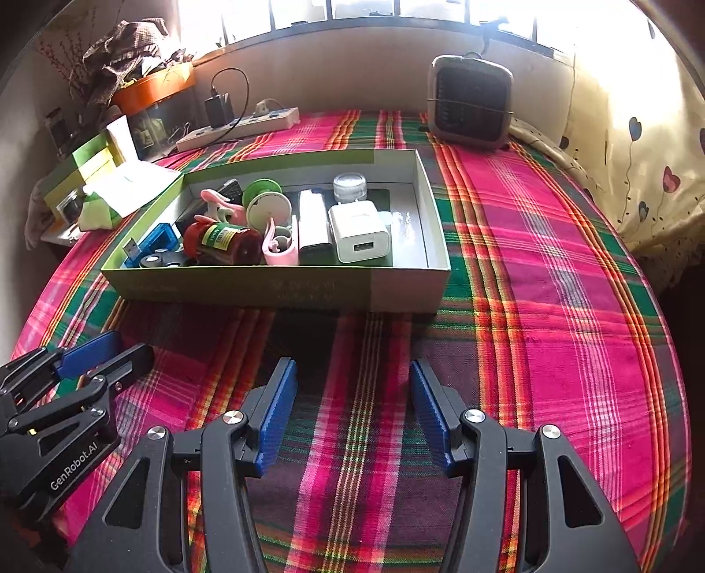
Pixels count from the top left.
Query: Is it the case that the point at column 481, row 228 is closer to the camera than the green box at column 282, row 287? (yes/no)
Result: no
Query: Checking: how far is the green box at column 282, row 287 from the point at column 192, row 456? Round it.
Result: 9 cm
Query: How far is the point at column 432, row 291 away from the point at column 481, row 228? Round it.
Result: 10 cm
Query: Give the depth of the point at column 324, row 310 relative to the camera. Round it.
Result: 15 cm
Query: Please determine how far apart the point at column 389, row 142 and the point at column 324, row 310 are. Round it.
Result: 27 cm
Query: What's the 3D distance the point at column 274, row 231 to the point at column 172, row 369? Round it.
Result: 11 cm
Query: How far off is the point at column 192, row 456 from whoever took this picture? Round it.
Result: 6 cm
